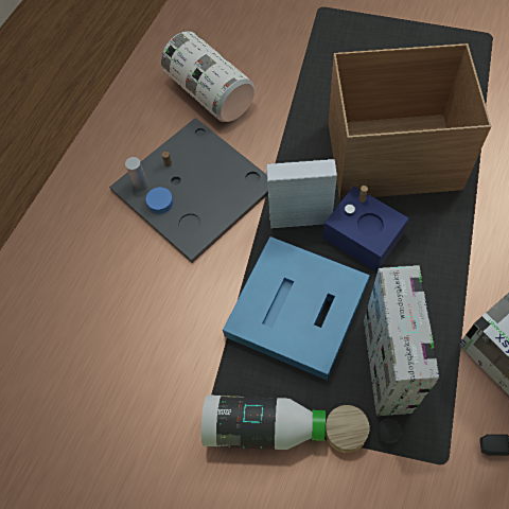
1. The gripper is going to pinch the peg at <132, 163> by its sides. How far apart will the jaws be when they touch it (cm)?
2 cm
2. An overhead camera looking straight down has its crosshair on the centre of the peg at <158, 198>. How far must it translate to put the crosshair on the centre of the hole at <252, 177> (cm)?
12 cm
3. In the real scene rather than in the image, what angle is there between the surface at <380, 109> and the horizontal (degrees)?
90 deg
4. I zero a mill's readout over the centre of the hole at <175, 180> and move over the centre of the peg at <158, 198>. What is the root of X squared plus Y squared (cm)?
4 cm
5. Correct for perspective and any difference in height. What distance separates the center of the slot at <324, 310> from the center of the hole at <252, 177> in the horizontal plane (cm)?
20 cm
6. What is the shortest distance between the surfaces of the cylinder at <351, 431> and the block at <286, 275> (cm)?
4 cm
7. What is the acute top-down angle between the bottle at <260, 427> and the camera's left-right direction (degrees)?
4 deg
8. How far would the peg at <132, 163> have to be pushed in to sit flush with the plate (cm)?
5 cm
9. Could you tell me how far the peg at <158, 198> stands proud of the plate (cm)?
1 cm
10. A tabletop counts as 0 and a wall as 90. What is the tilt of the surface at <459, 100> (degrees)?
90 deg
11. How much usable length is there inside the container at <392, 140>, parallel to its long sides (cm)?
15 cm
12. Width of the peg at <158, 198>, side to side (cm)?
3 cm
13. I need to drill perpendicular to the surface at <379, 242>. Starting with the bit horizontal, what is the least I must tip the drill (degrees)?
90 deg
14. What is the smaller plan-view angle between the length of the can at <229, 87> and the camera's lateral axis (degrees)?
48 deg
